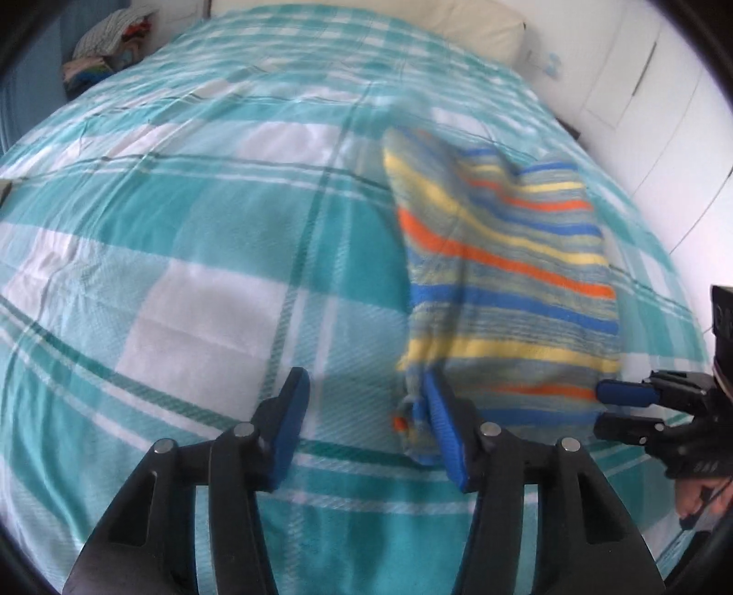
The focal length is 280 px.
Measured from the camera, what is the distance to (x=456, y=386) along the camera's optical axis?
0.386 ft

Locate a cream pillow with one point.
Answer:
(458,27)

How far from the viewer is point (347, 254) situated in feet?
0.50

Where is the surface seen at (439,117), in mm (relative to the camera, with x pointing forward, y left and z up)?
(293, -96, 234)

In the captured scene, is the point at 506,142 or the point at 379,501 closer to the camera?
the point at 379,501

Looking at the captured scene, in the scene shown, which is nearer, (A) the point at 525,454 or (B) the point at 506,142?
(A) the point at 525,454

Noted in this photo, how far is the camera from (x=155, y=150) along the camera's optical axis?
17.3 cm

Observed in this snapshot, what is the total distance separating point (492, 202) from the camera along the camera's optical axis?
0.608ft

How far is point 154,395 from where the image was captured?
0.09 meters

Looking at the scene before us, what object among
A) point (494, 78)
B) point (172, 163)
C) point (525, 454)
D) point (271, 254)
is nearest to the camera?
point (525, 454)

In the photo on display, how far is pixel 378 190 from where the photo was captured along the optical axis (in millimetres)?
182

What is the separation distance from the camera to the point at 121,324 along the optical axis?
102 millimetres

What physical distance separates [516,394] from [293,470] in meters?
0.11

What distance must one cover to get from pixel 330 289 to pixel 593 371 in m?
0.17

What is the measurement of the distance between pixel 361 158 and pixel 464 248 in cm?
11.1

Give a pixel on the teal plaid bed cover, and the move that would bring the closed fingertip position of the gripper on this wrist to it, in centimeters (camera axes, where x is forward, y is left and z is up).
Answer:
(206, 228), offset (1.1, 9.0, 7.7)

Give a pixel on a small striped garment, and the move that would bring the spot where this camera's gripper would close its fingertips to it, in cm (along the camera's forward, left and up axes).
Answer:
(504,284), offset (1.6, -8.0, 4.5)

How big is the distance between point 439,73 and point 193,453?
3.284ft

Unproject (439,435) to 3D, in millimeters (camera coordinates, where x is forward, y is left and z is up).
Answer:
(89, -27, -47)

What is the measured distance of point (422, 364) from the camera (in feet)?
0.40
